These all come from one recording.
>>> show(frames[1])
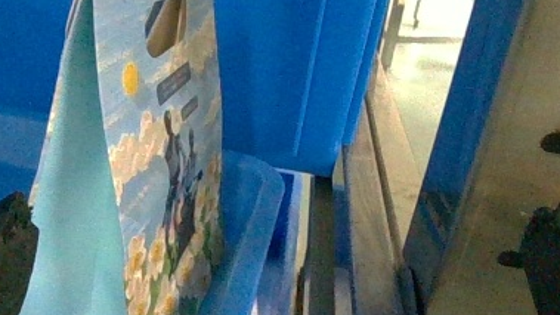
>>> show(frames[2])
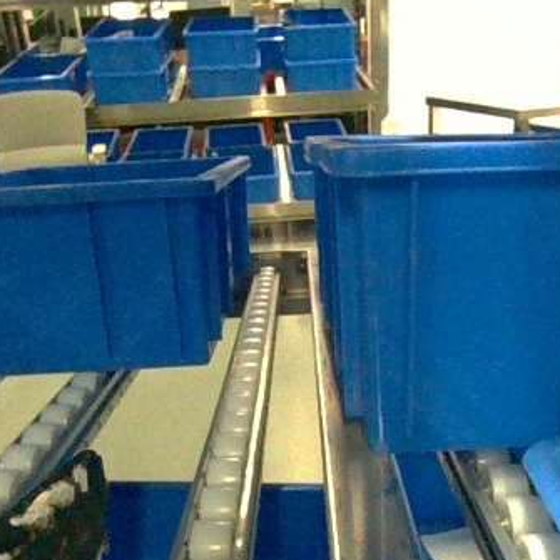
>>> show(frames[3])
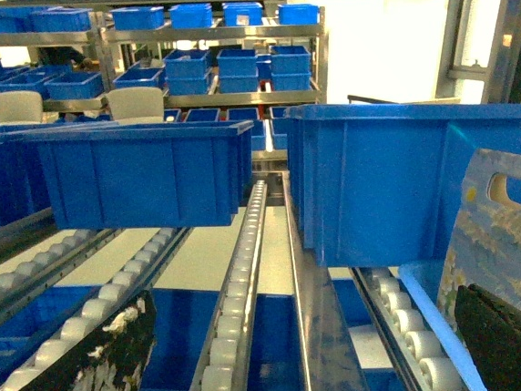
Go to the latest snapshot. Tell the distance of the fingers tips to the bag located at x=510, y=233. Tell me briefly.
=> My estimate: 194 millimetres.
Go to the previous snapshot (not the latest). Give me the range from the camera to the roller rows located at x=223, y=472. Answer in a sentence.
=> It's roughly 438 millimetres from the lens.
